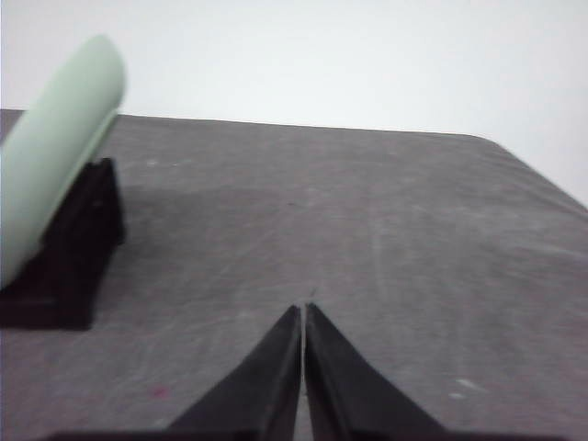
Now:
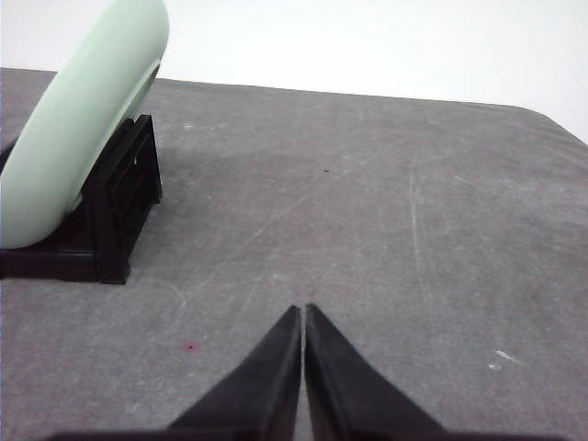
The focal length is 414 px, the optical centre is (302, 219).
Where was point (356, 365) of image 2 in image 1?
on the gripper
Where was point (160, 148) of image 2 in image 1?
[124, 187]
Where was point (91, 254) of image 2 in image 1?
[52, 302]
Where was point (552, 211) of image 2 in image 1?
[505, 237]
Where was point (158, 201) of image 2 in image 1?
[122, 242]
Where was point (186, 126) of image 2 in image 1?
[150, 163]
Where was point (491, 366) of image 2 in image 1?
[454, 395]
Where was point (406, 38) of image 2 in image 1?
[364, 74]
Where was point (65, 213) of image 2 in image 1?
[25, 263]
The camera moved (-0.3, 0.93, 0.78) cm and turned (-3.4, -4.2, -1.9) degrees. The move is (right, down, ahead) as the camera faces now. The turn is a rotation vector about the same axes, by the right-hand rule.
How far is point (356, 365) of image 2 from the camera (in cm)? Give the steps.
Match in image 1: it moves with the camera, so can't triangulate
Depth by eye: about 8.7 cm
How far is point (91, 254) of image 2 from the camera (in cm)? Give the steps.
Match in image 1: (52, 302)
Lens distortion: small
Corrected for the turn = (52, 302) rotated by (3.4, 4.2, 1.9) degrees = (92, 267)
Shift in y = 267 - 254 = 13 px
Pixels from centre = 267 - 219 = 48 px
Depth = (focal length * move down - pixels from centre * move ahead) / shift = (414 * 0.93 - 48 * 0.78) / 13 = (385.02 - 37.44) / 13 = 347.58 / 13 = 26.7 cm
